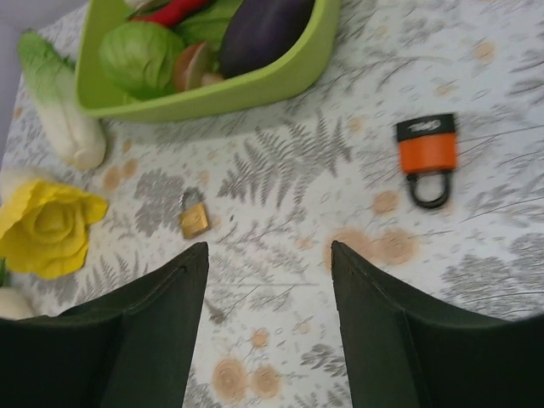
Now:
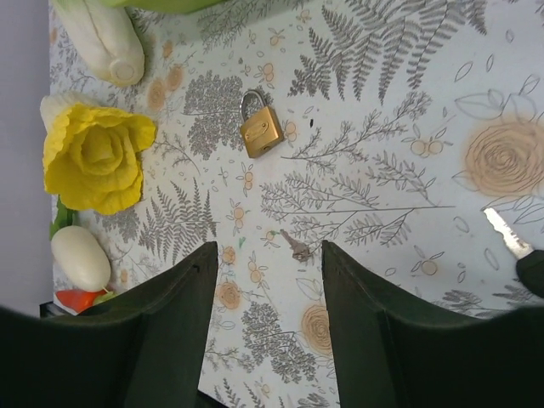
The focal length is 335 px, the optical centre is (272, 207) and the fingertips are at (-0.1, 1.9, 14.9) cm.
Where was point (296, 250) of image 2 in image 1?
[213, 314]
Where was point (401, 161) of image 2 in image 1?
[289, 251]
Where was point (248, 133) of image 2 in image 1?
[185, 220]
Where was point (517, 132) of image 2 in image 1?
[352, 238]
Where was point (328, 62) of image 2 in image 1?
[246, 177]
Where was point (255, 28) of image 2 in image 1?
[198, 144]
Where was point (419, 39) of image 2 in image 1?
[302, 173]
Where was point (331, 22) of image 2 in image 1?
[249, 152]
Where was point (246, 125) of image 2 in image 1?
[183, 214]
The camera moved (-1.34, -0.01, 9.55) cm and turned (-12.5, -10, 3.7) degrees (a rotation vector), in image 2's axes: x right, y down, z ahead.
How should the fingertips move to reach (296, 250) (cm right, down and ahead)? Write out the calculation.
Same point in image 1: (213, 314)
Lens distortion: small
Corrected for the turn = (213, 314) rotated by (12.5, 10, -3.7) degrees = (278, 238)
Shift in x = 278 − 296 = -18 px
Pixels from centre = 278 − 272 = 6 px
Depth = (focal length × move right − pixels from centre × move ahead) / shift = (335 × (-1.34) − 6 × 9.55) / (-18) = (-448.9 − 57.3) / (-18) = -506.2 / (-18) = 28.1 cm
Right of the camera = (x − centre x) × depth / focal length = (296 − 272) × 28.1 / 335 = 2.0 cm
Down from the camera = (y − centre y) × depth / focal length = (250 − 207) × 28.1 / 335 = 3.6 cm
From the fingertips = (right, down, depth) − fingertips = (2.0, 3.6, 28.1) − (-0.1, 1.9, 14.9) = (2.1, 1.7, 13.2) cm
Between the fingers? no
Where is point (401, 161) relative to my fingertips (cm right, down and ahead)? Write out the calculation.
Same point in image 1: (289, 251)
Lens distortion: small
Corrected for the turn = (289, 251) rotated by (12.5, 10, -3.7) degrees = (349, 174)
Shift in x = 349 − 401 = -52 px
Pixels from centre = 349 − 272 = 77 px
Depth = (focal length × move right − pixels from centre × move ahead) / shift = (335 × (-1.34) − 77 × 9.55) / (-52) = (-448.9 − 735.35) / (-52) = -1184.25 / (-52) = 22.8 cm
Right of the camera = (x − centre x) × depth / focal length = (401 − 272) × 22.8 / 335 = 8.8 cm
Down from the camera = (y − centre y) × depth / focal length = (161 − 207) × 22.8 / 335 = -3.1 cm
From the fingertips = (right, down, depth) − fingertips = (8.8, -3.1, 22.8) − (-0.1, 1.9, 14.9) = (8.9, -5.0, 7.9) cm
Between the fingers? no
